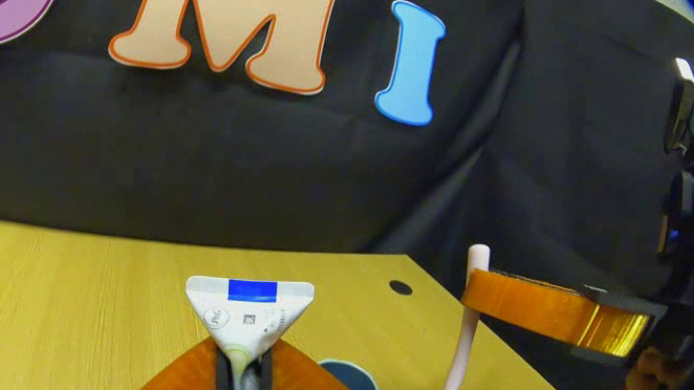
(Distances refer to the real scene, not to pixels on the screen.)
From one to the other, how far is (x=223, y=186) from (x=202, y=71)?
0.224 meters

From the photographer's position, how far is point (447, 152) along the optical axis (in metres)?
0.817

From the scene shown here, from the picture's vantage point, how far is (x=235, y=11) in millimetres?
416

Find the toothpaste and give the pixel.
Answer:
(251, 310)

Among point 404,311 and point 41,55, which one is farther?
point 404,311

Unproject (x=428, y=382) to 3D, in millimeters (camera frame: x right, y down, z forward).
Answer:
(142, 304, 418)

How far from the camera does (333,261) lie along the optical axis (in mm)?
738

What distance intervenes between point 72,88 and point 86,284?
0.330m

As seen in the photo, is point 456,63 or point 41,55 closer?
point 41,55

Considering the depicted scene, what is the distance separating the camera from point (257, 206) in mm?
600

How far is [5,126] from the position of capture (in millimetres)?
288

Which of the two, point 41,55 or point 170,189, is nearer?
point 41,55

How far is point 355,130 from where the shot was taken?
0.634m

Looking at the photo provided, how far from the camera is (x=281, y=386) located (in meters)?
0.091

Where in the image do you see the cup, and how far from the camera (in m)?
(354, 380), 0.299 m

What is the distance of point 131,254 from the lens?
0.471 metres

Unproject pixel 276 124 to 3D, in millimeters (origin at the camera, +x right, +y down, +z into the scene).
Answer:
(-115, -136, 544)

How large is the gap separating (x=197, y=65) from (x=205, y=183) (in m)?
0.225

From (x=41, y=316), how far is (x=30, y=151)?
11.32 inches
